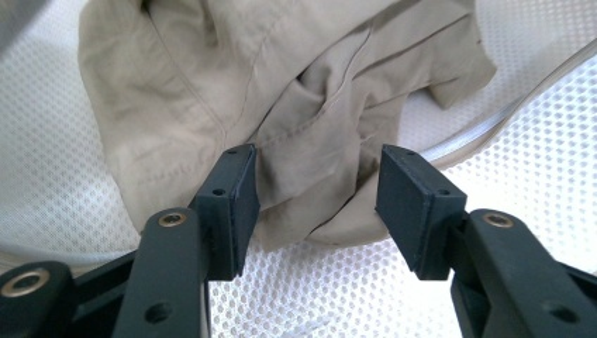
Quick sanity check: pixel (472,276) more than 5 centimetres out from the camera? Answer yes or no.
Yes

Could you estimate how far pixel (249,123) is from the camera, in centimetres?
10 centimetres

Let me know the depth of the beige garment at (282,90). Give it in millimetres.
99 millimetres

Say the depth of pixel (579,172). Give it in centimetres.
16 centimetres

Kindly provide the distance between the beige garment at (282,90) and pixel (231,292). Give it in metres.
0.08 metres

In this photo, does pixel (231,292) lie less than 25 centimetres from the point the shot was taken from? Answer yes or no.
Yes

